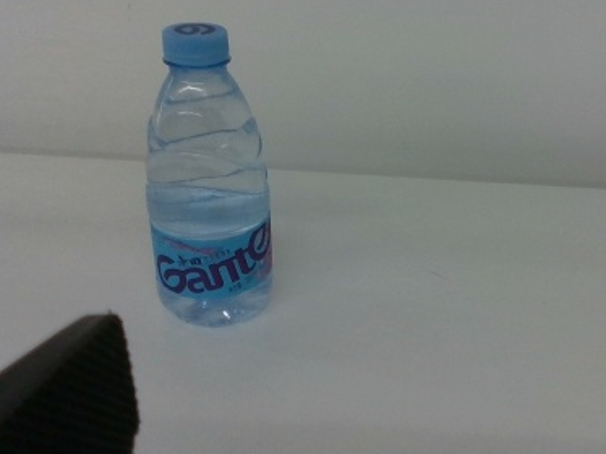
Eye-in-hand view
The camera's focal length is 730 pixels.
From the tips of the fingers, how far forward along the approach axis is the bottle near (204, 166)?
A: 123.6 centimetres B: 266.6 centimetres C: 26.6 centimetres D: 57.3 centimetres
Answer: C
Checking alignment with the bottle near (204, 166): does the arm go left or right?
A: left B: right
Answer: A
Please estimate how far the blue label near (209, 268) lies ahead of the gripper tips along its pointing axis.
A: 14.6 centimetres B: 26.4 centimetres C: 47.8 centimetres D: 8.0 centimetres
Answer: B
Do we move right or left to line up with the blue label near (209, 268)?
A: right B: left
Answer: B
